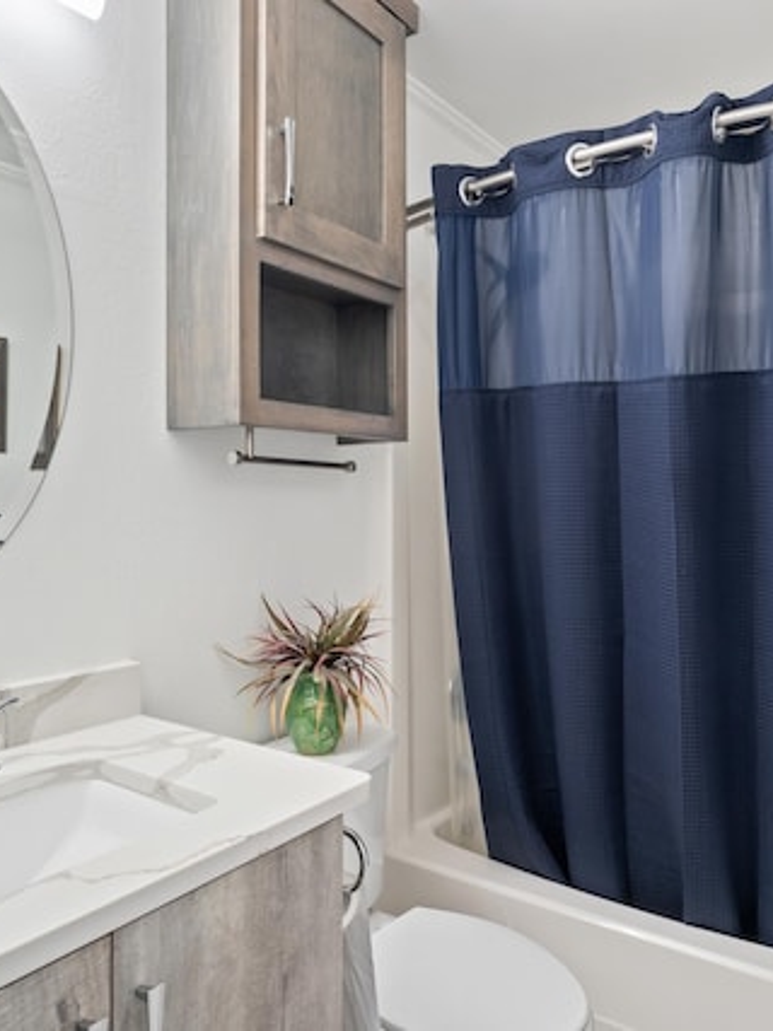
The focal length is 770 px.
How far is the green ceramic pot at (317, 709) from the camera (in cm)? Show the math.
Opposite edges: (314, 674), (314, 756)
True size ≈ 15.6 cm
Size in the image = 756 - 674 = 82 px
Depth = focal length × true size / size in the image = 770 × 15.6 / 82 = 146.5 cm
